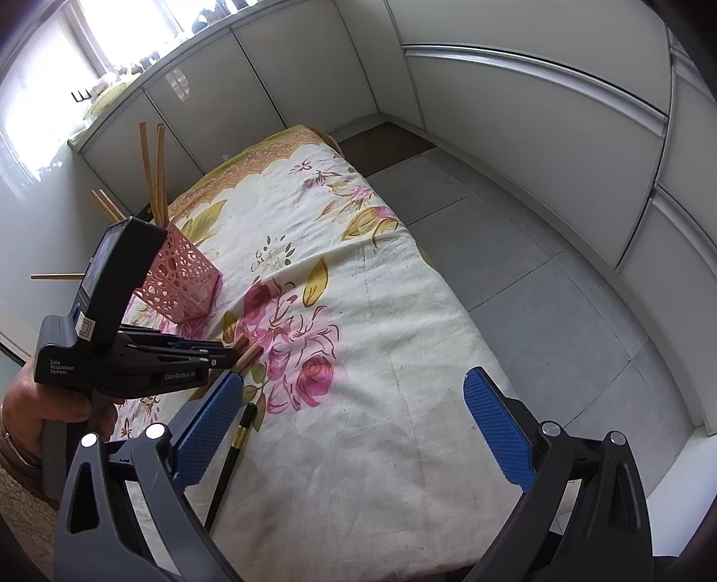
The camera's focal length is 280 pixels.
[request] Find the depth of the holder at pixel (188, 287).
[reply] ~10.8 inches
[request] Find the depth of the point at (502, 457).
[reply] ~2.8 inches
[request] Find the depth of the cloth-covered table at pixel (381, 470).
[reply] ~5.8 inches
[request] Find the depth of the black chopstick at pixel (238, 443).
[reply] ~7.4 inches
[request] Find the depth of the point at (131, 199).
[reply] ~34.9 inches
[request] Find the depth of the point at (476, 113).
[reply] ~20.2 inches
